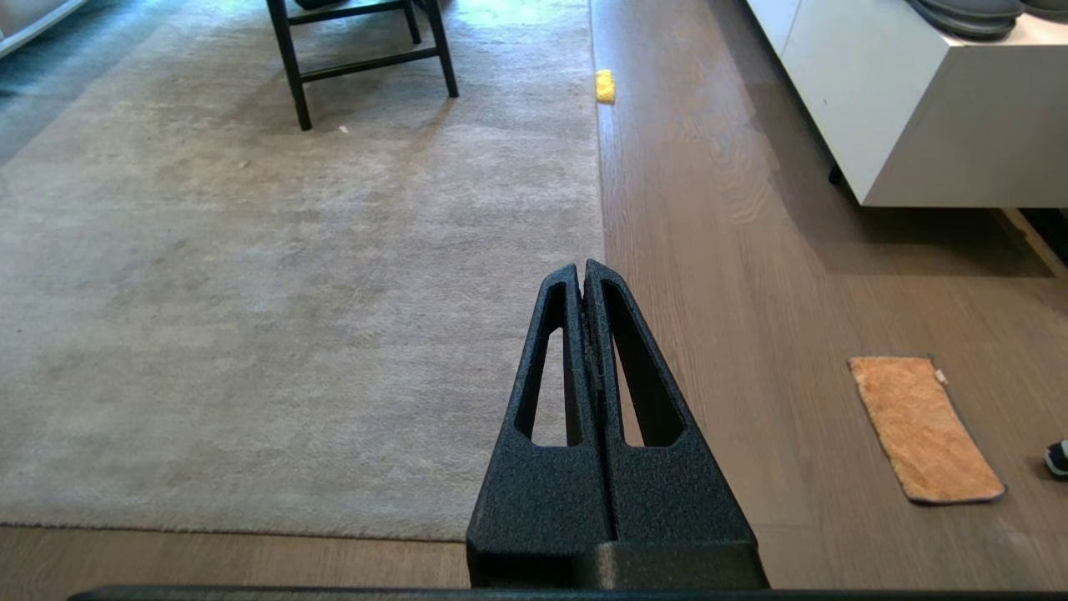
Query: How long is the cloth, measured along its longest visible side?
Result: approximately 24.4 centimetres
Query: Give me the range from the camera to the cloth.
Result: approximately 81.9 centimetres
